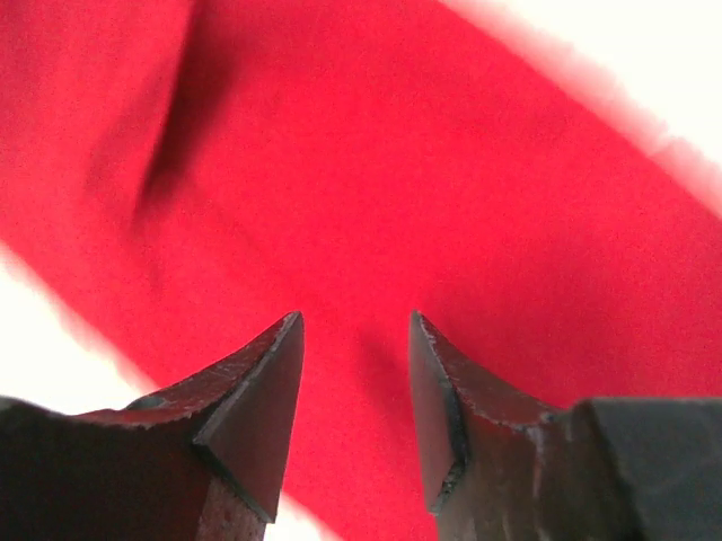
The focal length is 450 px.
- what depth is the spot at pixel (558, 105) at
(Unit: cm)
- Approximately 17.9cm.
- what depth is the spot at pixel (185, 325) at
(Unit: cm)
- Approximately 24.5cm.
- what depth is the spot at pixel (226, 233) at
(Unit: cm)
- Approximately 22.6cm.
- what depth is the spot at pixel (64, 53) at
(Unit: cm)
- Approximately 22.7cm.
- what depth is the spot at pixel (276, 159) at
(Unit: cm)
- Approximately 21.0cm.
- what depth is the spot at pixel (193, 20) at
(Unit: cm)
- Approximately 19.9cm.
